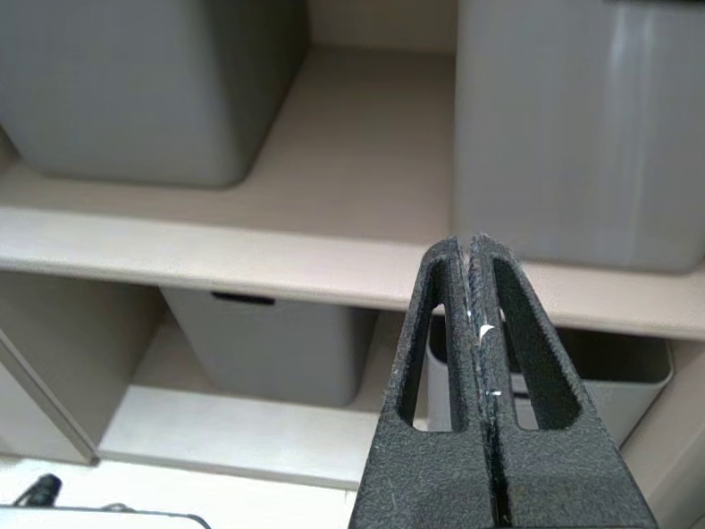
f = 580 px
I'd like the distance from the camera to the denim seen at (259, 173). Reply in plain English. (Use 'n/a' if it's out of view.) n/a
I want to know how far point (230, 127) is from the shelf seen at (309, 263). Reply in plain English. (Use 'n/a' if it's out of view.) The straight-line distance between point (230, 127) and the shelf seen at (309, 263) is 5.7 inches.
